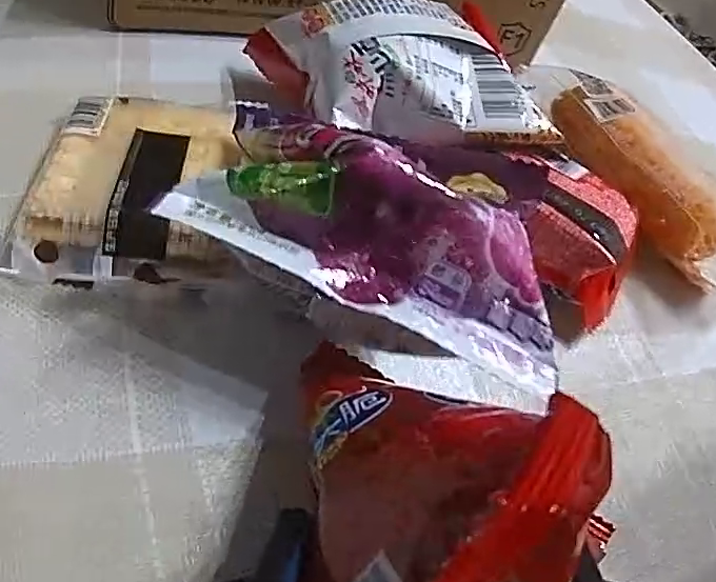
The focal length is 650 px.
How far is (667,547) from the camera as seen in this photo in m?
0.178

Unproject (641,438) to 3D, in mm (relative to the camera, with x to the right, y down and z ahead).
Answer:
(98, 50, 206)

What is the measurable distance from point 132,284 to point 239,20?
16.7cm

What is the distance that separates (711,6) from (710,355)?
263.6 cm

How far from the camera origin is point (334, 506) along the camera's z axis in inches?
4.35

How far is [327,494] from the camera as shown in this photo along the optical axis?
0.114 m

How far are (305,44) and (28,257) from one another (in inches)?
5.19

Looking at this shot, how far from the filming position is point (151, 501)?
0.153 meters

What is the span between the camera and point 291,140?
0.606 ft

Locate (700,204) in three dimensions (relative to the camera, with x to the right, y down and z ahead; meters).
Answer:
(0.136, -0.038, 0.234)

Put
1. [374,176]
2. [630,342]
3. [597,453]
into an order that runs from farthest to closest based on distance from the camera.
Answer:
[630,342]
[374,176]
[597,453]

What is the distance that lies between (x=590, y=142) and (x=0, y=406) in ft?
0.797

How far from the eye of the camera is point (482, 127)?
0.223 metres

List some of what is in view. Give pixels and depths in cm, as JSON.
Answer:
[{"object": "biscuit pack", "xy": [121, 199], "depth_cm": 19.0}, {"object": "red noodle pack", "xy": [579, 241], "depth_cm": 20.5}, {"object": "orange pack", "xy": [648, 188], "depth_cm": 24.4}, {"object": "purple bag", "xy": [405, 231], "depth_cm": 16.3}, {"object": "red snack bag", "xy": [448, 504], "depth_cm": 9.3}]

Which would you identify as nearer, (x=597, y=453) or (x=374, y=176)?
(x=597, y=453)

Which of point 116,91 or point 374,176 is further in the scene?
point 116,91

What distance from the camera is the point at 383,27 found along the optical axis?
0.230 metres

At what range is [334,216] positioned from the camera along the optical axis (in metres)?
0.164
